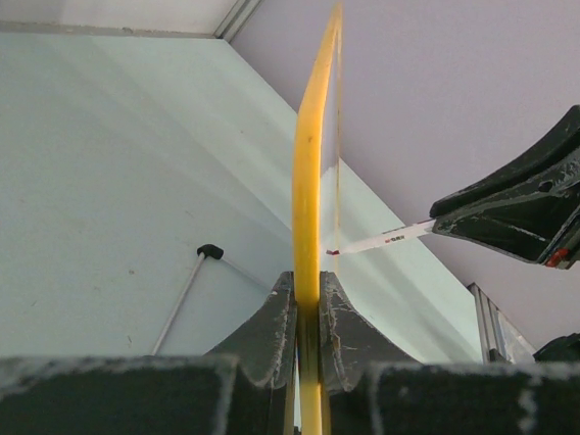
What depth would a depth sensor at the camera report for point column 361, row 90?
Approx. 84.6 centimetres
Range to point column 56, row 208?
Approx. 33.9 centimetres
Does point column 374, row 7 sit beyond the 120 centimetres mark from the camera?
No
